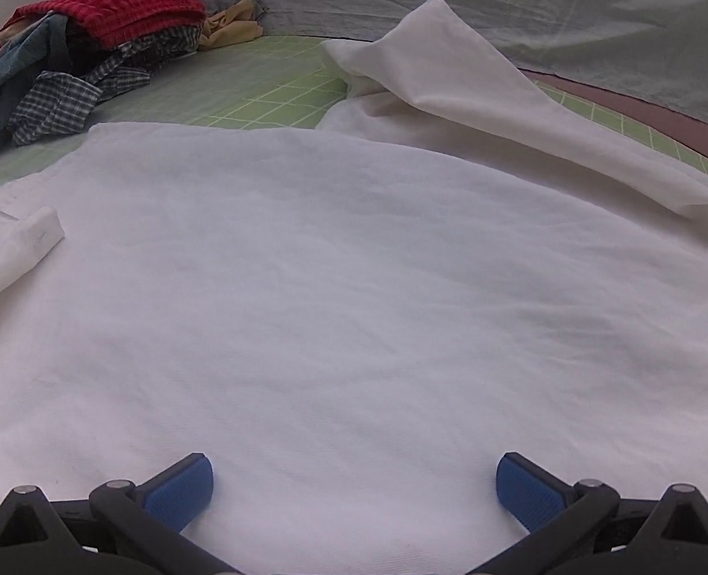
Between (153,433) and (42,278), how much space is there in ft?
0.48

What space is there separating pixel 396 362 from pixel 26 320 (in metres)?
0.20

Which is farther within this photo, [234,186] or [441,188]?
[234,186]

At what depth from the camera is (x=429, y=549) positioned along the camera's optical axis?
117 mm

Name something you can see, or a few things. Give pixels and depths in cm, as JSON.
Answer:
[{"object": "white shirt", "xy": [332, 307], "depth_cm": 18.1}]

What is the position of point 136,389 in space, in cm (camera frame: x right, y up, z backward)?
(-9.0, -3.9, -15.8)

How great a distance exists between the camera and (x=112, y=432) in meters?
0.14

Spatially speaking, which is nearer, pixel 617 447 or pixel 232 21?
pixel 617 447

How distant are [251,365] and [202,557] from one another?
10.7 centimetres

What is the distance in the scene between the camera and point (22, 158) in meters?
0.37

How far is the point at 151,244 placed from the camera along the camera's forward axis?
22.6 cm

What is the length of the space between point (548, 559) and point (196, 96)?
49.0cm

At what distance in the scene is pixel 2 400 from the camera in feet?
0.50

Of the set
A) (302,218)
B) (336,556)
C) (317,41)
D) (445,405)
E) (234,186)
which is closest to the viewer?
(336,556)

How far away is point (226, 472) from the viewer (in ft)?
0.45

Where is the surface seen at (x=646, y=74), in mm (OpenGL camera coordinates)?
(362, 289, -404)

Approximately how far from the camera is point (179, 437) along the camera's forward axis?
14.4 cm

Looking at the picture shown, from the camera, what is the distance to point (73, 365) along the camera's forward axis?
167 mm
